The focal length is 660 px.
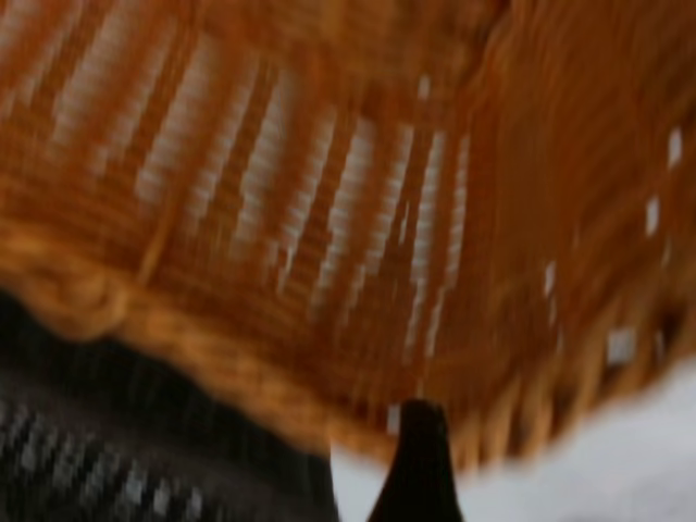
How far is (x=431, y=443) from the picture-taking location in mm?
106

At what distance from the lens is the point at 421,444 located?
10.5cm

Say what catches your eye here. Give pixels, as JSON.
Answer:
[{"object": "black basket", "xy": [109, 458]}]

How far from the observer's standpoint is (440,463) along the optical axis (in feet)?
0.327
